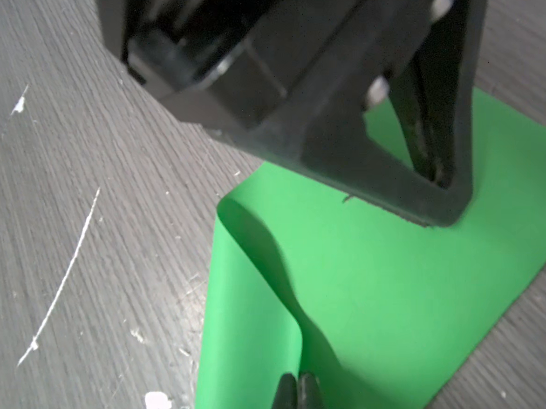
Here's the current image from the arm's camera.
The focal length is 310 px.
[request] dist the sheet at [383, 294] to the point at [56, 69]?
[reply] 225 millimeters
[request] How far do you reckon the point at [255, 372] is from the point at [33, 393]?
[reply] 102 millimeters
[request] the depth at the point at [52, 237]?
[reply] 163 millimeters
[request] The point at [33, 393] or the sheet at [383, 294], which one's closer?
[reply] the sheet at [383, 294]
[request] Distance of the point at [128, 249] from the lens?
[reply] 145 millimeters
